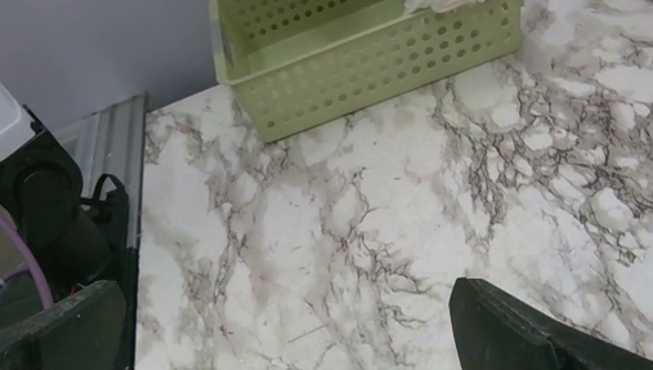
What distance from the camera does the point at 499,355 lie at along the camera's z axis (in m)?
0.113

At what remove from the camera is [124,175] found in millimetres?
608

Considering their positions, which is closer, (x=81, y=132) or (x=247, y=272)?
(x=247, y=272)

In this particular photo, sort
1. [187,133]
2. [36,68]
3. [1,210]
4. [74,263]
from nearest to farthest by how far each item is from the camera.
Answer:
[1,210] < [74,263] < [187,133] < [36,68]

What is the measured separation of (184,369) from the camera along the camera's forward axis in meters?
0.399

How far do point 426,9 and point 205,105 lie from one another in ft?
0.957

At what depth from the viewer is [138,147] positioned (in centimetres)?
63.9

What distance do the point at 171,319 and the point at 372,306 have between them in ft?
0.541

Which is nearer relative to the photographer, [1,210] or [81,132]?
[1,210]

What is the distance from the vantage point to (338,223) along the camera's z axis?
1.504 ft

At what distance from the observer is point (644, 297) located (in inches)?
13.25

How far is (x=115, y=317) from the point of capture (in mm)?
139

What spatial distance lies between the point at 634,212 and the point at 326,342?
0.748 ft

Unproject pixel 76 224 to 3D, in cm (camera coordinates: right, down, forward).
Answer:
(-20.9, 3.4, 46.0)

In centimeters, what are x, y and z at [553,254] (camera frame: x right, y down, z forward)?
(15.2, 4.7, 37.7)

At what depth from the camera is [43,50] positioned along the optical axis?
0.671 m

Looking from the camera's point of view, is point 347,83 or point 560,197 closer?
point 560,197

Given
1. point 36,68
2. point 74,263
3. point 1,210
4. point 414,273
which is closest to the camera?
point 414,273

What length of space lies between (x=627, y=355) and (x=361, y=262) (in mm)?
331

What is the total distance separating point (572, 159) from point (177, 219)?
34.7 cm

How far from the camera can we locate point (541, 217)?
1.319 ft

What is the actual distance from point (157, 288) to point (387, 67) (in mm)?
291

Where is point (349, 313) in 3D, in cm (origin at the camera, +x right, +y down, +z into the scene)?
(1.6, 9.2, 39.1)
